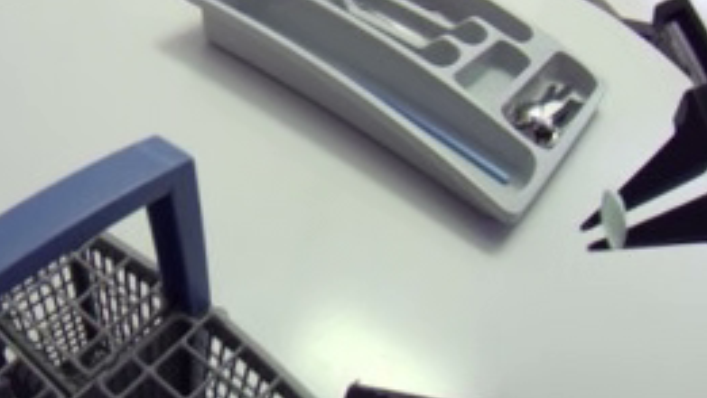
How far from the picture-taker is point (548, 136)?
561mm

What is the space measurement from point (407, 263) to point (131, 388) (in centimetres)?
26.1

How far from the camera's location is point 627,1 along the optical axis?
3.030ft

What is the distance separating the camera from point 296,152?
19.39 inches

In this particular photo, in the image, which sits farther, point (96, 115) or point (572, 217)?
point (572, 217)

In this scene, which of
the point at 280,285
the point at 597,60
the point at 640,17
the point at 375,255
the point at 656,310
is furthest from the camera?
the point at 640,17

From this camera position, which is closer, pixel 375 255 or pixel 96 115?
pixel 375 255

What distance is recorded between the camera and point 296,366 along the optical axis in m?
0.36

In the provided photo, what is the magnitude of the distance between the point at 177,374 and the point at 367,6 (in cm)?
53.9

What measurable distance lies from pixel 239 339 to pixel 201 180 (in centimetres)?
24.1

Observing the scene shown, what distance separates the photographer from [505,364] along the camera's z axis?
15.67 inches

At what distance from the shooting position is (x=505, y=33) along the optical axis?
0.66 metres

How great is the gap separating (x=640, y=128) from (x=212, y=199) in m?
0.49

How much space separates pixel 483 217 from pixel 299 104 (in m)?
0.19

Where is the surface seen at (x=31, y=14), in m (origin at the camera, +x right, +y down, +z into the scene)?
(-0.334, -0.208, 0.575)

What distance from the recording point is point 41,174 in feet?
1.39

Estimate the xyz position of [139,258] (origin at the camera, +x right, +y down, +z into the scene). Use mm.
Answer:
(-90, 25, 247)

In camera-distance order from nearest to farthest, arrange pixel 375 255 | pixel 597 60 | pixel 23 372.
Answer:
pixel 23 372 < pixel 375 255 < pixel 597 60

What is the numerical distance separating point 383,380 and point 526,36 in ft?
1.43

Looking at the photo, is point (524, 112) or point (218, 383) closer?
point (218, 383)

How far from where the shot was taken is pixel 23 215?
136 millimetres

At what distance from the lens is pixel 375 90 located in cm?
56.7

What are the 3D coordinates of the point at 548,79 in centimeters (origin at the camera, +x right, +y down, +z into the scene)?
(21.8, -12.8, 64.2)
